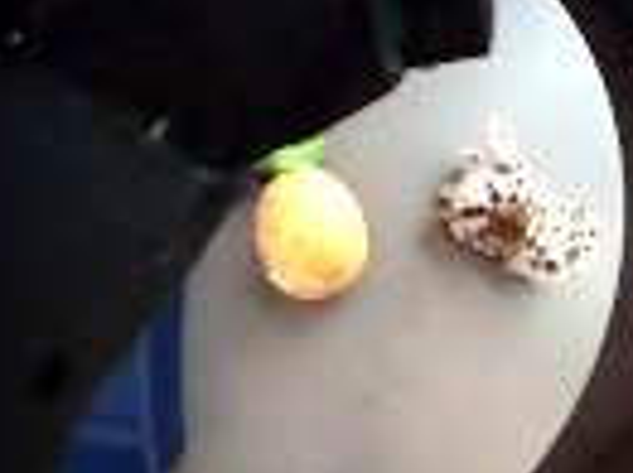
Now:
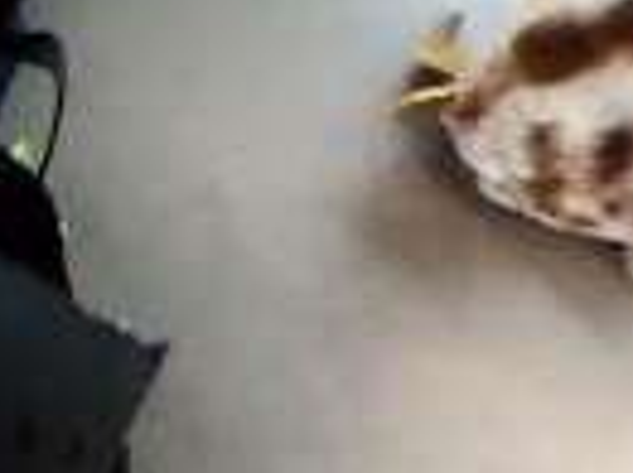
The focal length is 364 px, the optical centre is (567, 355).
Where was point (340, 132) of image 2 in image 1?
[425, 212]
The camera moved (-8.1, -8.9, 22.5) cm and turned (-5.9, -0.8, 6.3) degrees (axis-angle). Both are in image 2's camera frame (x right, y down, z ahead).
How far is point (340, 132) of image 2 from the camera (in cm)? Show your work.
In image 1: (425, 212)
Lens distortion: too large to triangulate
Depth by eye ≈ 8.7 cm
